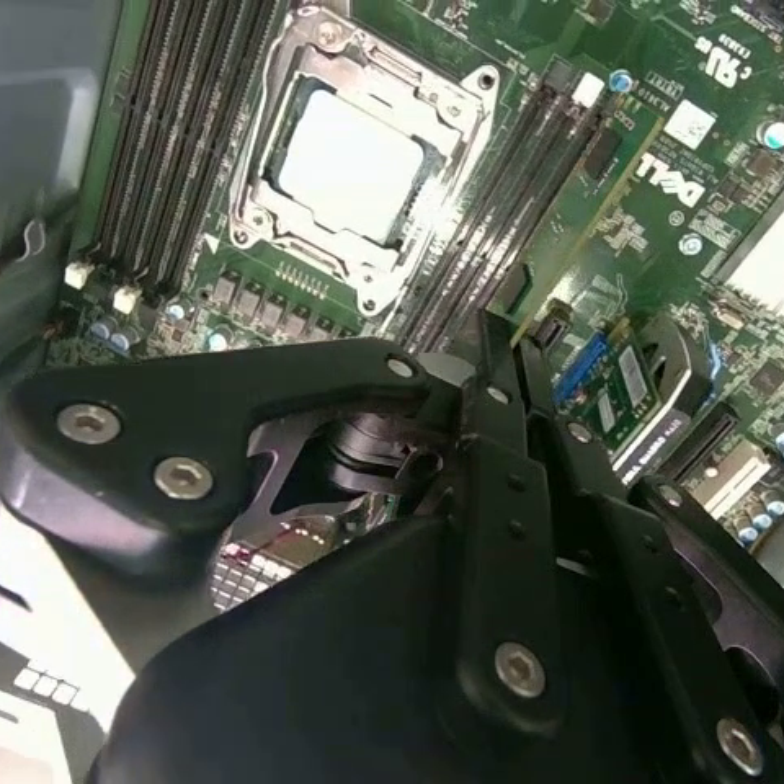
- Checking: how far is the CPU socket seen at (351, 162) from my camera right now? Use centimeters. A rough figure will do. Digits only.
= 23
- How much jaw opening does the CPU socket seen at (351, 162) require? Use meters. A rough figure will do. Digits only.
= 0.08
